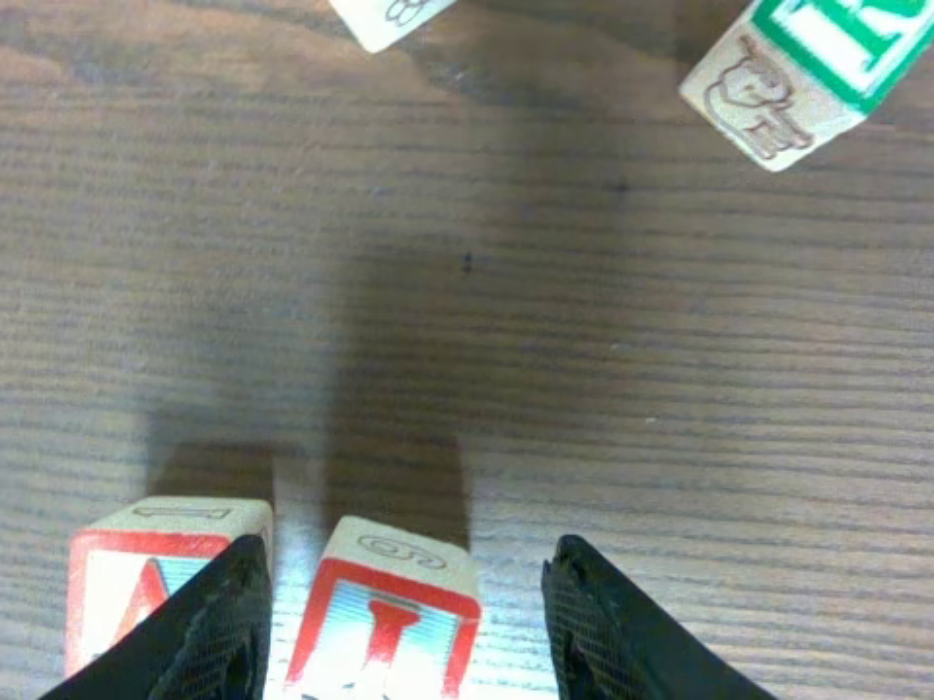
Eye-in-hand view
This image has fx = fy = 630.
Would pushing the block @ x=390, y=621 to the right, as seen from the camera, move it toward the cube @ x=810, y=59?
[A] no
[B] yes
-> B
An arm moving in from the image's right side grabs the first object it reaches horizontally. Which is it, the block @ x=390, y=621 or the cube @ x=810, y=59?
[A] the block
[B] the cube
-> B
